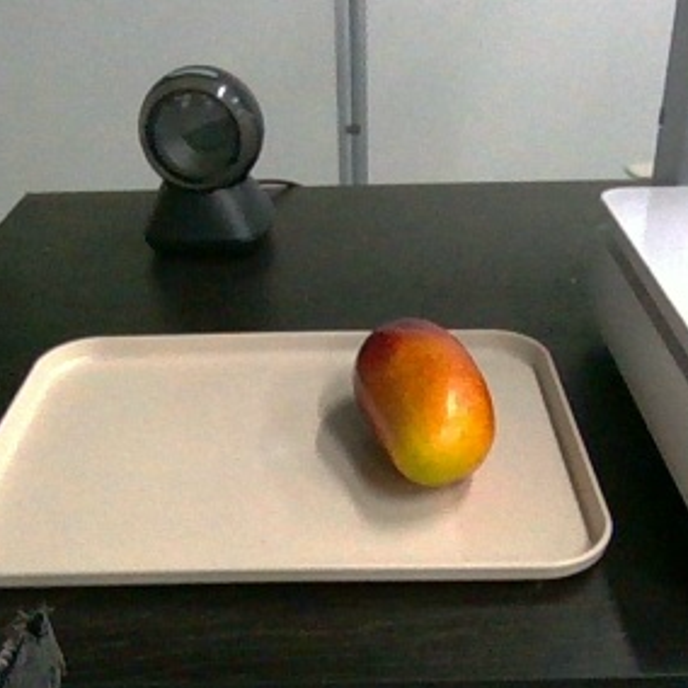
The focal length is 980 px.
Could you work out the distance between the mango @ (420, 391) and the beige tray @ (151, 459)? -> Approx. 0.147 m.
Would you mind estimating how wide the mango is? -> Approx. 0.059 m.
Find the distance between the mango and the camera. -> Approx. 0.453 m.
